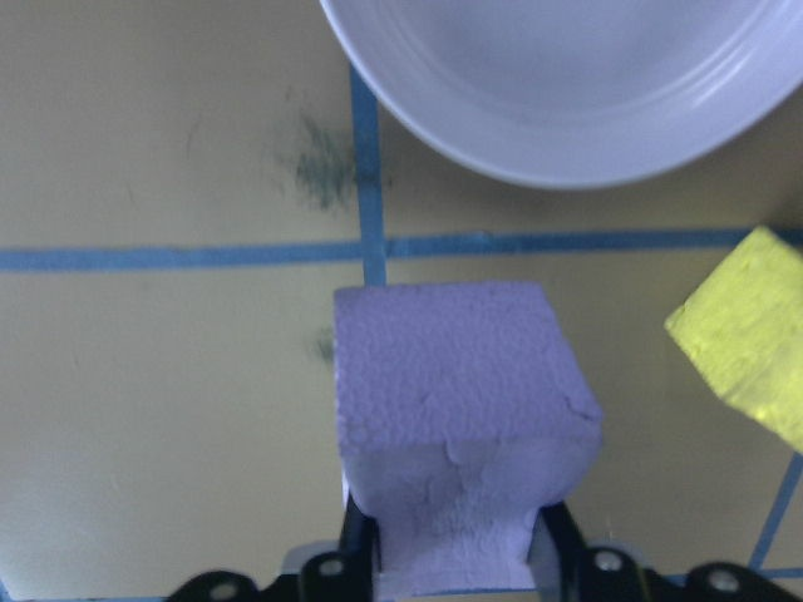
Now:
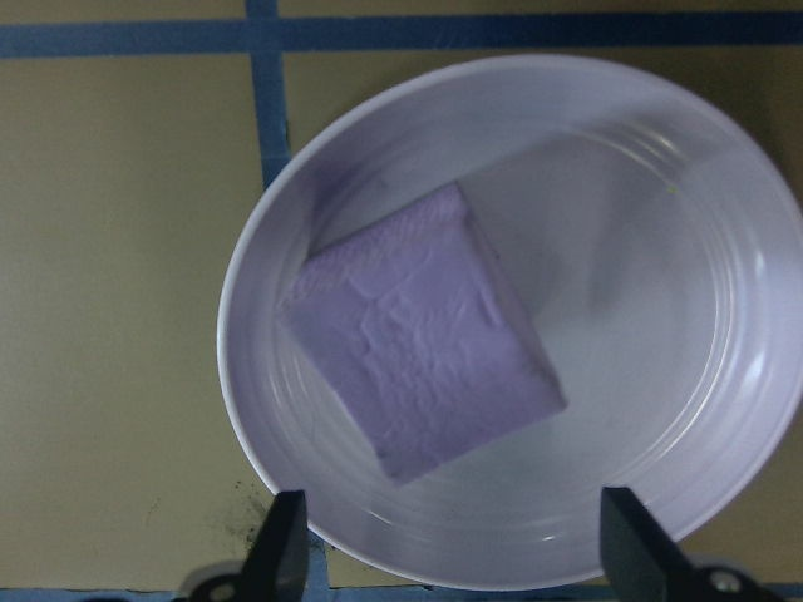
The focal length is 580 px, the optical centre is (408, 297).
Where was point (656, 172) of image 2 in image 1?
out of view
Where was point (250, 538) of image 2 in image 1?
[301, 169]
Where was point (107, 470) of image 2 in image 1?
[143, 79]
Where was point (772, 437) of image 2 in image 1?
out of view
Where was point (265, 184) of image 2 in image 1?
out of view
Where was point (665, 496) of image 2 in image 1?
[753, 75]
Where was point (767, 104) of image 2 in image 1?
out of view
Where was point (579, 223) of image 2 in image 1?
out of view
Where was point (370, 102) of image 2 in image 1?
out of view
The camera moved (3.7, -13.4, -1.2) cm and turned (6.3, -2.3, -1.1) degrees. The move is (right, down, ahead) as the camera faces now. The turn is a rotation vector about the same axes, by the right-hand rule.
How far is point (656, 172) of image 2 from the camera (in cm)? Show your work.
Match in image 1: out of view, so can't triangulate
Estimated depth: about 18.8 cm
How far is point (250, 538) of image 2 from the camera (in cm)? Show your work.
Match in image 1: (301, 169)
Lens distortion: small
Without the rotation = (301, 169) rotated by (-6.3, 2.3, 1.1) degrees = (328, 233)
Parallax in y = 233 - 538 = -305 px
Pixels from centre = 233 - 297 = -64 px
Depth = (focal length * move down - pixels from centre * move ahead) / parallax = (580 * (-13.4) - (-64) * (-1.2)) / (-305) = (-7772 - 76.8) / (-305) = -7848.8 / (-305) = 25.7 cm
